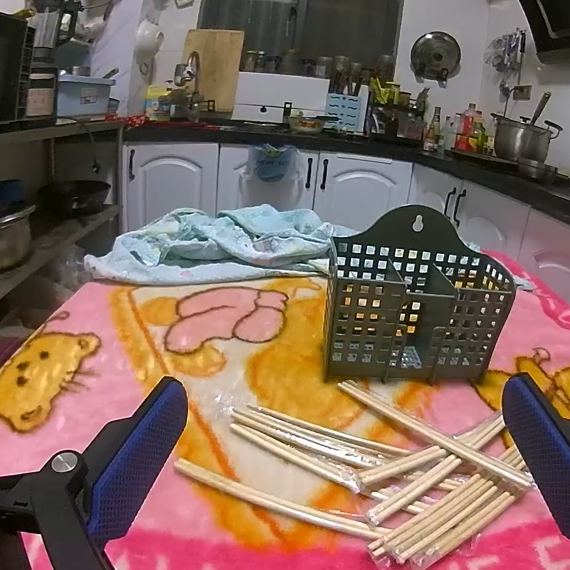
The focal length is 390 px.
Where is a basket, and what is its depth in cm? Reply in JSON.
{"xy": [435, 301], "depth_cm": 34.1}
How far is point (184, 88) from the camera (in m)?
1.643
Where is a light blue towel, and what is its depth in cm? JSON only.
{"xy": [188, 245], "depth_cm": 54.5}
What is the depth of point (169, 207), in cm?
149.7
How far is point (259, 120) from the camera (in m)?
1.929
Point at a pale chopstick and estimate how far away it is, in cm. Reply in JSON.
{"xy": [372, 401], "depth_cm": 32.6}
